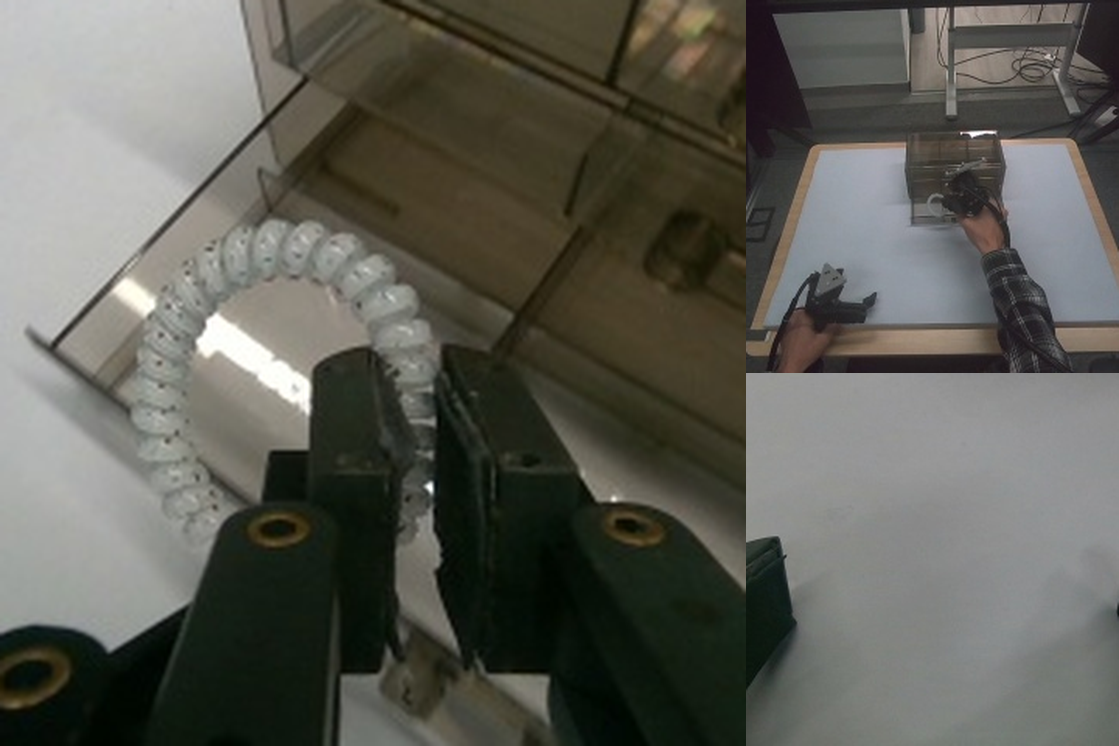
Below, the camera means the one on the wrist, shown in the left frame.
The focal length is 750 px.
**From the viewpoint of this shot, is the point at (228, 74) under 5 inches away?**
No

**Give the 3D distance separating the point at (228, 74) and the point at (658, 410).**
6.1 inches

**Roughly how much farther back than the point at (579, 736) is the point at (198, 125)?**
5.7 inches

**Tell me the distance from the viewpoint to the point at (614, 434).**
6.6 inches

